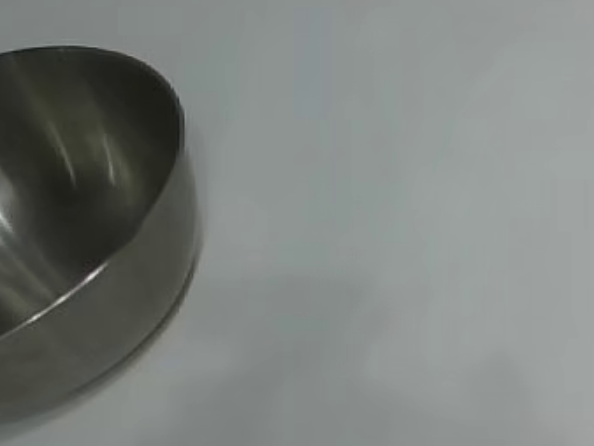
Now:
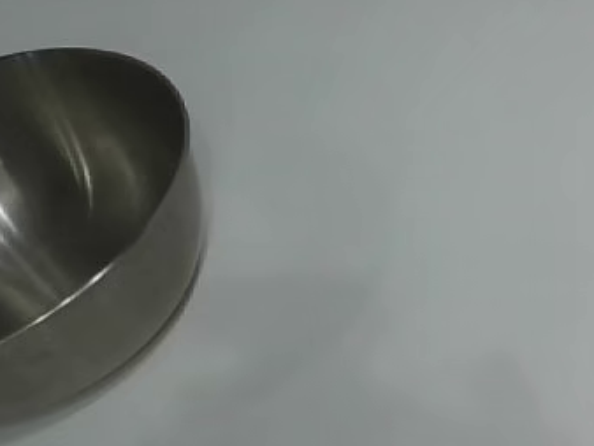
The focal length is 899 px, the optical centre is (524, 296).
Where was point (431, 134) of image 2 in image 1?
[427, 133]
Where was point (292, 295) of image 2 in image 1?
[288, 294]
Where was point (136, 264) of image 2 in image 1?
[131, 262]
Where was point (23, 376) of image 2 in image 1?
[18, 375]
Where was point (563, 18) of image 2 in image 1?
[559, 17]
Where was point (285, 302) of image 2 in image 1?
[281, 301]
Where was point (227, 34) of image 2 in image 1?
[223, 33]
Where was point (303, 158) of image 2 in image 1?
[299, 157]
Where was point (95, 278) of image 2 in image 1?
[90, 276]
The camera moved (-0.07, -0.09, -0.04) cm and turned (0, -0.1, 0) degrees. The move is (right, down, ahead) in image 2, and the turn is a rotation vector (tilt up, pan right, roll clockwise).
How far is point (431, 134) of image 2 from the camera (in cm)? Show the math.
In image 1: (427, 133)
Lens distortion: small
Corrected for the turn = (427, 133) rotated by (0, 0.1, 0) degrees = (429, 133)
Disparity in x = 429 − 431 = -2 px, too small to triangulate
Depth ≈ 53.4 cm
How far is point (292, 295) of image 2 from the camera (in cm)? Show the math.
In image 1: (288, 294)
Lens distortion: small
Corrected for the turn = (288, 294) rotated by (0, 0.1, 0) degrees = (290, 294)
Disparity in x = 290 − 292 = -2 px, too small to triangulate
Depth ≈ 45.9 cm
